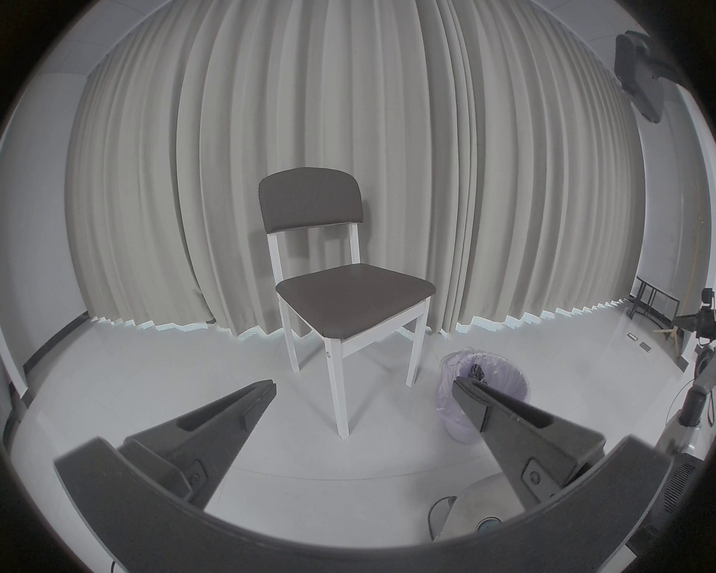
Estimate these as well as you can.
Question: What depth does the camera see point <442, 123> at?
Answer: 66.4cm

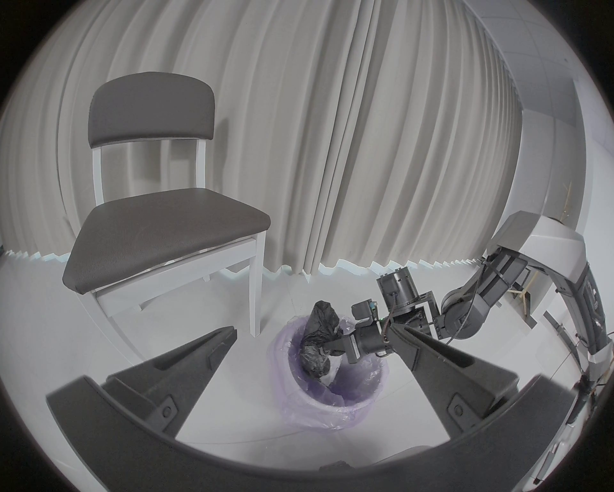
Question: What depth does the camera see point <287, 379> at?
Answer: 25.0cm

